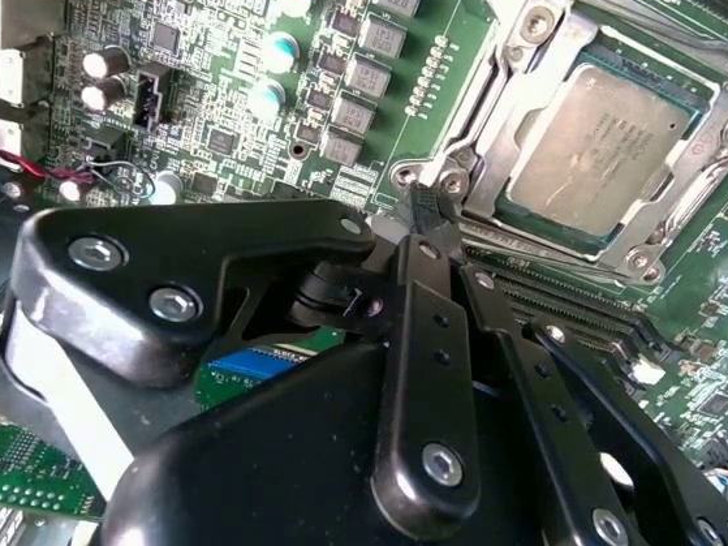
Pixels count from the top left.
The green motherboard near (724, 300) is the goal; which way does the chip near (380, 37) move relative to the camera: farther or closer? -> Farther.
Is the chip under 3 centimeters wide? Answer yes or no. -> Yes.
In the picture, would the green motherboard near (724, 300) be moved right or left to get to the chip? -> Left.
